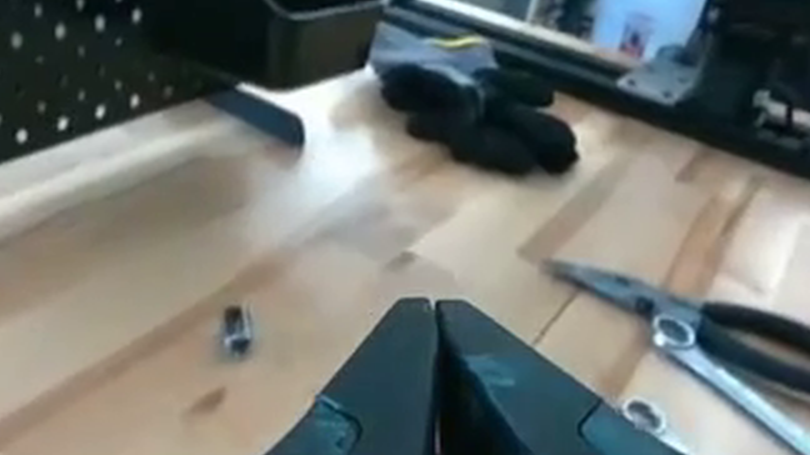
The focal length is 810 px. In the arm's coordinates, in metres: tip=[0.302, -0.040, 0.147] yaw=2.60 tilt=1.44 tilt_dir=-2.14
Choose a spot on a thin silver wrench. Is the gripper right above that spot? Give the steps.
Thin silver wrench: pixel (673, 341)
Going straight down, the gripper lands: below the picture
Gap right in the picture ≈ 0.176 m
Gap up in the picture ≈ 0.230 m
Picture right, in the arm's axes = (cos(yaw), sin(yaw)) = (cos(2.60), sin(2.60)) = (-0.857, 0.516)
Picture up, in the arm's axes = (-sin(yaw), cos(yaw)) = (-0.516, -0.857)
Move = gap right × picture right + gap up × picture up = 0.176 × (-0.857, 0.516) + 0.230 × (-0.516, -0.857) = (-0.270, -0.106) m
New position = tip + move = (0.302, -0.040) + (-0.270, -0.106) = (0.032, -0.146) m
Distance to move = √((-0.270)² + (-0.106)²) = 0.290 m
Lined up (within 0.02 m)? 0.290 ≥ 0.02, so no
